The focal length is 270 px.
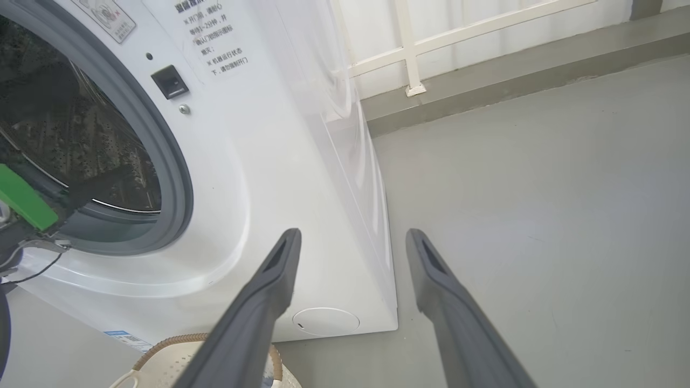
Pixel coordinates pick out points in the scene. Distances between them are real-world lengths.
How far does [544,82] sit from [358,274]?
0.886 m

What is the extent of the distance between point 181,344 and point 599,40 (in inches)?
53.09

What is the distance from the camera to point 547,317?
1.252ft

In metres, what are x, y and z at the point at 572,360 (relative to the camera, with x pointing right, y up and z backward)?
(0.299, -0.221, -0.334)

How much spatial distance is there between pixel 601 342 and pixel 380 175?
50.2cm

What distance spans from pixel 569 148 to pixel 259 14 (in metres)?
0.727

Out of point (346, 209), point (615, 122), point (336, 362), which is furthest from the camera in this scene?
point (615, 122)

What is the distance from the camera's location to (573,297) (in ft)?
1.275

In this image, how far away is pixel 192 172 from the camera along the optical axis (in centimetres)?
26.3

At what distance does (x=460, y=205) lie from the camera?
596 mm

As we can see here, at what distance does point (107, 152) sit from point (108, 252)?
0.297 metres

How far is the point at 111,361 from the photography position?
0.576 metres

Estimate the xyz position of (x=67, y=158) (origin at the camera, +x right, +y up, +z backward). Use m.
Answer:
(-0.510, 0.064, -0.457)

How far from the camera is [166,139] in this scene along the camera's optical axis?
0.786ft

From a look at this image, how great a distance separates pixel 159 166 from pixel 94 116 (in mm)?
457

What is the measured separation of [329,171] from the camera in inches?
9.42

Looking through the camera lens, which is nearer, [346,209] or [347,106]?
[346,209]

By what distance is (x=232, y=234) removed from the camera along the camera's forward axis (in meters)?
0.308

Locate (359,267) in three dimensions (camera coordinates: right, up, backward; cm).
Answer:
(1.6, -8.7, -31.2)

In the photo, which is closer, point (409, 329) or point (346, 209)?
point (346, 209)

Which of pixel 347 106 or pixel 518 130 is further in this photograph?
pixel 518 130

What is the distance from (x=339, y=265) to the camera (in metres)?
0.311

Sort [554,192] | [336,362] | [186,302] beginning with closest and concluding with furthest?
[186,302], [336,362], [554,192]
